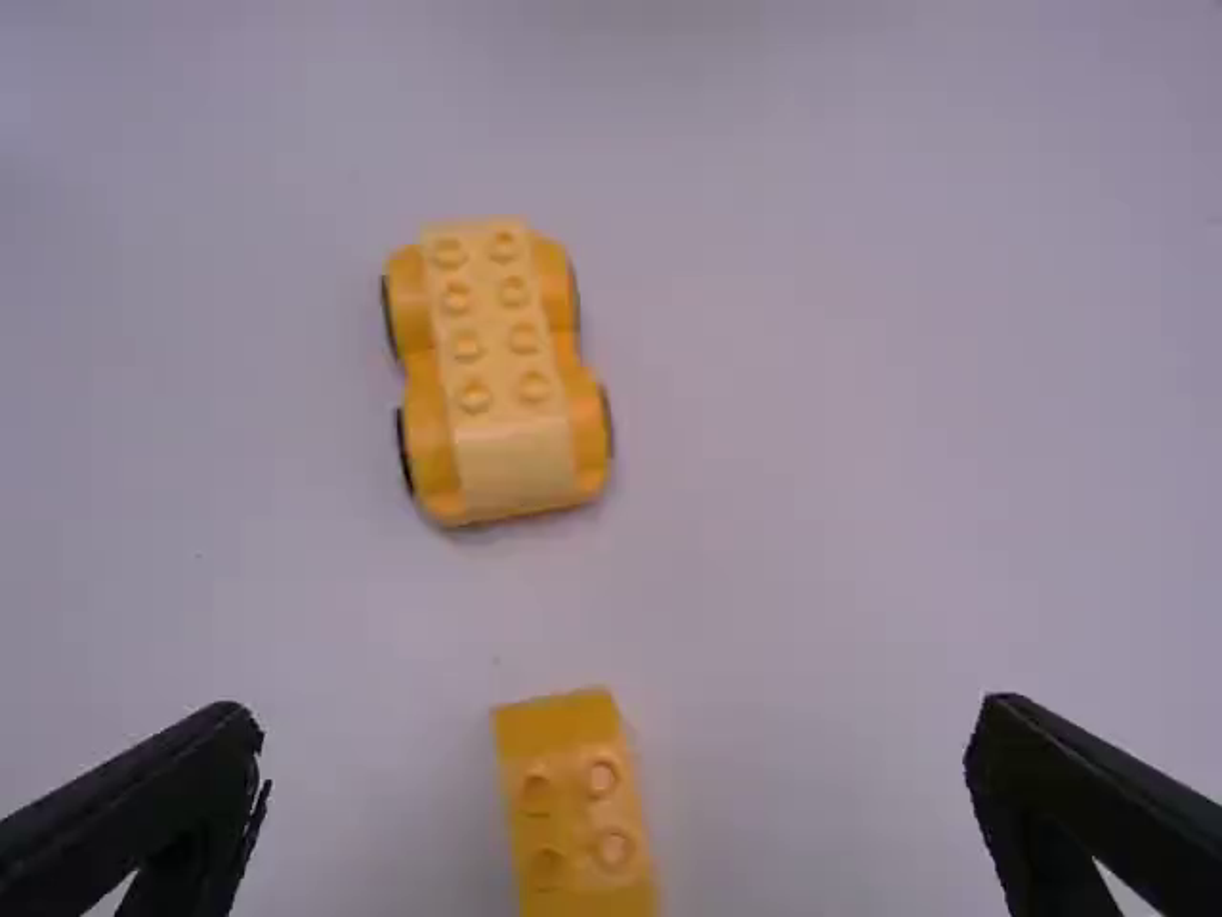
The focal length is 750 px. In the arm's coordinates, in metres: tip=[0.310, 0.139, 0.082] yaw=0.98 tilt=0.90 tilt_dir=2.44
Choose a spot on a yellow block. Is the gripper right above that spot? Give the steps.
Yellow block: pixel (575, 812)
Going straight down, the gripper lands at: (567, 779)
Error right in the image ≈ 0.002 m
Error up in the image ≈ -0.007 m
Image right, in the arm's axes = (cos(yaw), sin(yaw)) = (cos(0.98), sin(0.98)) = (0.557, 0.830)
Image up, in the arm's axes = (-sin(yaw), cos(yaw)) = (-0.830, 0.557)
Move = error right · image right + error up · image up = 0.002 · (0.557, 0.830) + (-0.007) · (-0.830, 0.557) = (0.007, -0.002) m
New position = tip + move = (0.310, 0.139) + (0.007, -0.002) = (0.317, 0.137) m
Distance to move = √(0.007² + (-0.002)²) = 0.007 m
Lined up (within 0.02 m)? 0.007 < 0.02, so yes
